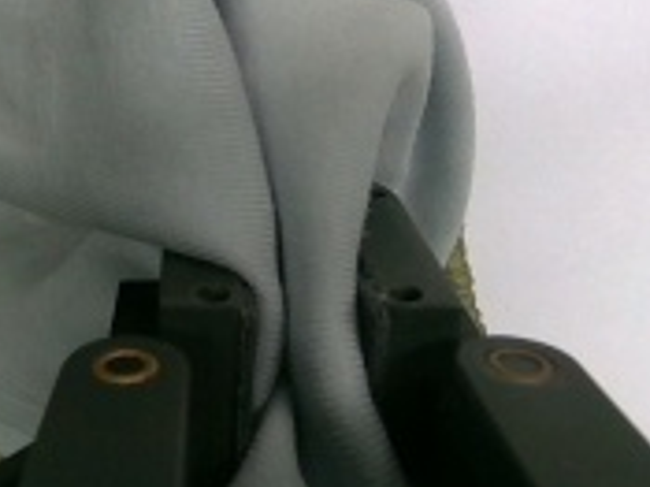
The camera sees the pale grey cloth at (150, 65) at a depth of 90 millimetres.
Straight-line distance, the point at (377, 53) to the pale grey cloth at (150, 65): 30 millimetres.
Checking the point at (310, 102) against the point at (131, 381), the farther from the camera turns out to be the point at (310, 102).
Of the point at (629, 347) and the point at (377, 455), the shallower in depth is the point at (377, 455).
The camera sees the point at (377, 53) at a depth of 103 millimetres.
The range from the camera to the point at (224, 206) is 91 millimetres.
